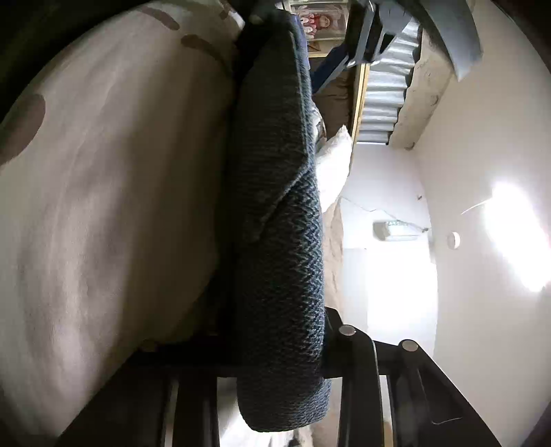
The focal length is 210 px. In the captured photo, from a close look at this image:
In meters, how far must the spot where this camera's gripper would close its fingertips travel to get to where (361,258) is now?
1.356

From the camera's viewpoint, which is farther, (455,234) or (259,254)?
(455,234)

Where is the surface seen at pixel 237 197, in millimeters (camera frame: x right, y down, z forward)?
(-17, -17, 89)

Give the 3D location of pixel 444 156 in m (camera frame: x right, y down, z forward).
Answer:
(1.132, -0.539, 1.032)

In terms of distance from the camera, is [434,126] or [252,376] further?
[434,126]

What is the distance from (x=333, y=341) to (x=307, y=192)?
64mm

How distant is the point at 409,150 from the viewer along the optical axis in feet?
4.814

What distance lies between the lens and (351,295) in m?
1.301

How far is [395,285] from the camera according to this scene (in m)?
1.277

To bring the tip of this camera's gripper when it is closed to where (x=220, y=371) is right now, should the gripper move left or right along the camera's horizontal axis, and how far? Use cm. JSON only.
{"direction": "left", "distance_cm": 2.3}

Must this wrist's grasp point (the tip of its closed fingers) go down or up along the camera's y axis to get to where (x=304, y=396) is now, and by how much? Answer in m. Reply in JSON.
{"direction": "down", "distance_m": 0.028}

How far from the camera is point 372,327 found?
123.8 cm

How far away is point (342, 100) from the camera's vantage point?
2.720ft

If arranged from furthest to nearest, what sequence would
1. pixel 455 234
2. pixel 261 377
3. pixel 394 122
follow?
pixel 394 122, pixel 455 234, pixel 261 377

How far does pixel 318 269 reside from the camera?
0.081 metres

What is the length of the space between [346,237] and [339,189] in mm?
527

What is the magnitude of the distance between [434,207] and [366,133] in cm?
76.8

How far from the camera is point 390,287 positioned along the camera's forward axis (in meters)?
1.281

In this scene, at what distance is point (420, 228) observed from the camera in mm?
1321

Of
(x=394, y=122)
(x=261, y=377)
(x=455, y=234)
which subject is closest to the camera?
(x=261, y=377)

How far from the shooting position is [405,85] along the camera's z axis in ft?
2.874

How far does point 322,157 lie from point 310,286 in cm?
79.3

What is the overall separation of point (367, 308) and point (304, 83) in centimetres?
143.7

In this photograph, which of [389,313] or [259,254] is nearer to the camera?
[259,254]

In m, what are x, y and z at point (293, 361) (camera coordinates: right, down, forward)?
(0.006, 0.047, 0.070)

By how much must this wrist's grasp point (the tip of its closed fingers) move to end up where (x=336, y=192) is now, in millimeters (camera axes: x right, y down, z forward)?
(276, -241, 829)

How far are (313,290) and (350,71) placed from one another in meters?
0.973
